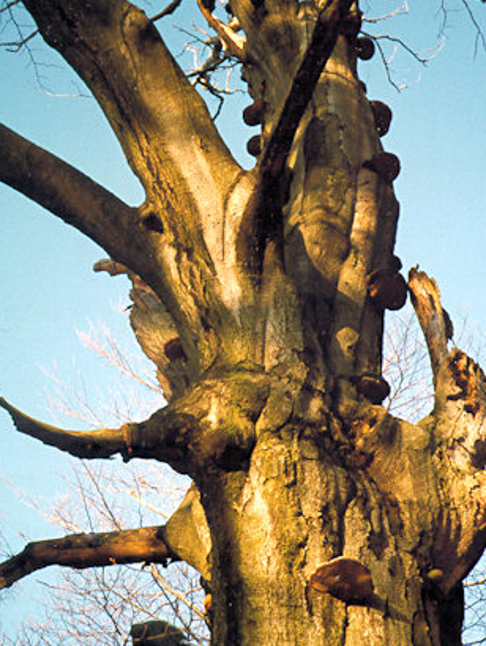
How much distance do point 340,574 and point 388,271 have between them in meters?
1.41

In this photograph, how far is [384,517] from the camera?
234 centimetres

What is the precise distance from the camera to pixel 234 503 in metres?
2.27

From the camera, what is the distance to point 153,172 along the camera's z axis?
3.09 metres

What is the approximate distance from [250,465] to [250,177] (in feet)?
3.93

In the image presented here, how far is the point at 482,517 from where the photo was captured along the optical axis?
2.45 m

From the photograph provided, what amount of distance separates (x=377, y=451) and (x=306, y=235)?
1.06 meters

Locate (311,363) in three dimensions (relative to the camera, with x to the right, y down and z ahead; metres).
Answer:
(0.24, 0.14, 2.62)

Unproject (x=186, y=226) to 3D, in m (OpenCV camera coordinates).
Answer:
(-0.22, -0.38, 2.94)

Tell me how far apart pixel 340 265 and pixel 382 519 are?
1.17 metres

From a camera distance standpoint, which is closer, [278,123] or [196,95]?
[278,123]

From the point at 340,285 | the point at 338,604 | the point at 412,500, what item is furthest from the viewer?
the point at 340,285

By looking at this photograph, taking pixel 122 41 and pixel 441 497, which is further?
pixel 122 41

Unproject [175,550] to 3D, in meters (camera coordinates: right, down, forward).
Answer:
(-0.25, 0.83, 2.71)

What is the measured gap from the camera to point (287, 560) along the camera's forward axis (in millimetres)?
2103

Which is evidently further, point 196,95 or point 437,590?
point 196,95

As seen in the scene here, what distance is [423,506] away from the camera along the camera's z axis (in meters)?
2.41

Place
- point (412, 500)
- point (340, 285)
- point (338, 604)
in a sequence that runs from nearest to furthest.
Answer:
point (338, 604) < point (412, 500) < point (340, 285)

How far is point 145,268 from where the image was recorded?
117 inches

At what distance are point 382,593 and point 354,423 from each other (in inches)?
23.6

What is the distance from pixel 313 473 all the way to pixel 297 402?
24cm

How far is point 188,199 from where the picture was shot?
299 centimetres

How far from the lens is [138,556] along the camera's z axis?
2.82 m
